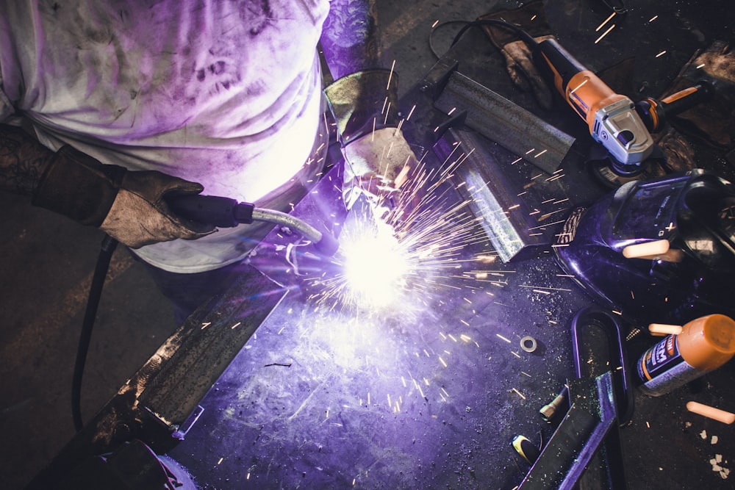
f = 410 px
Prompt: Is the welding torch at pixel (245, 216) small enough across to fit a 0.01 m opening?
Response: No.

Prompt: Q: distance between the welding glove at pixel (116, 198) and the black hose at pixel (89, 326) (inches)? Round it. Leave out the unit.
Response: 15

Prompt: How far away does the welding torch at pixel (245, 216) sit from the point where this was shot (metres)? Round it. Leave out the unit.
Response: 0.61

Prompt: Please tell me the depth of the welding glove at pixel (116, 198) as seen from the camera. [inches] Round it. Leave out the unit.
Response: 24

